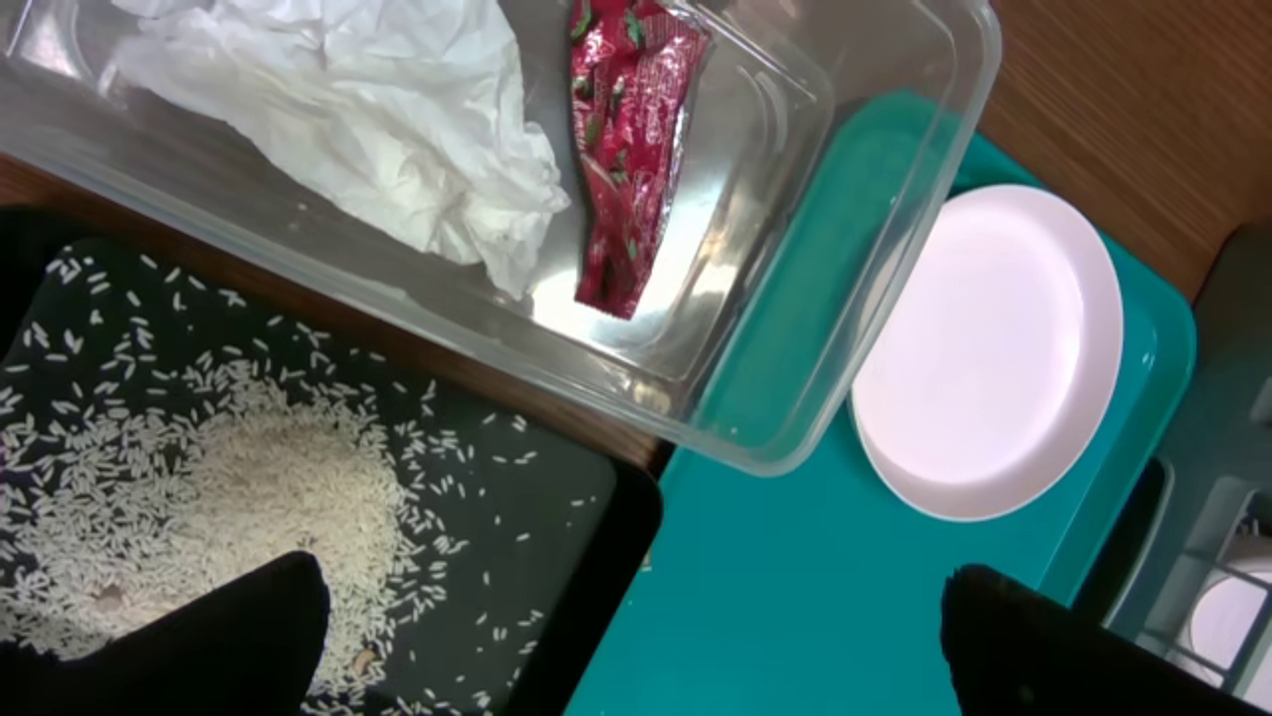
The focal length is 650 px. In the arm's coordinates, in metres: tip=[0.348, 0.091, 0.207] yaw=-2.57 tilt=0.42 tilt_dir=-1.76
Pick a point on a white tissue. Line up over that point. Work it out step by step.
White tissue: at (368, 90)
Spot straight below the gripper: (499, 367)
Offset right in the image ≈ -0.047 m
Offset up in the image ≈ 0.108 m
Image right, in the arm's axes = (cos(yaw), sin(yaw)) = (cos(-2.57), sin(-2.57)) = (-0.841, -0.541)
Image up, in the arm's axes = (-sin(yaw), cos(yaw)) = (0.541, -0.841)
Move = offset right × image right + offset up × image up = -0.047 × (-0.841, -0.541) + 0.108 × (0.541, -0.841) = (0.098, -0.065) m
New position = tip + move = (0.348, 0.091) + (0.098, -0.065) = (0.446, 0.026) m
Length of the move = √(0.098² + (-0.065)²) = 0.118 m
Lined up to begin with (within 0.02 m)? 0.118 ≥ 0.02, so no
